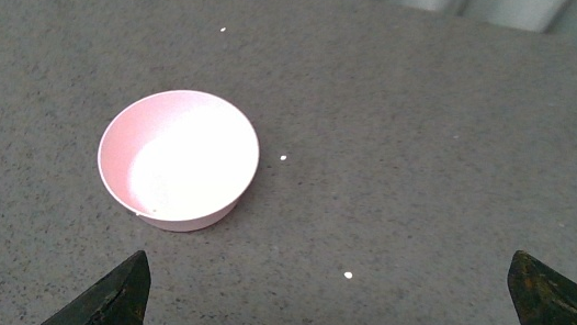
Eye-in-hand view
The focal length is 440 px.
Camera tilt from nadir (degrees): 36
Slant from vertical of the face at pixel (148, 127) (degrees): 19
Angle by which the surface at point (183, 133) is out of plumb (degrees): 34
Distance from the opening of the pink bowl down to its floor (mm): 44
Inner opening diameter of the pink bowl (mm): 115
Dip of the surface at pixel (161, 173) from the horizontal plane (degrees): 1
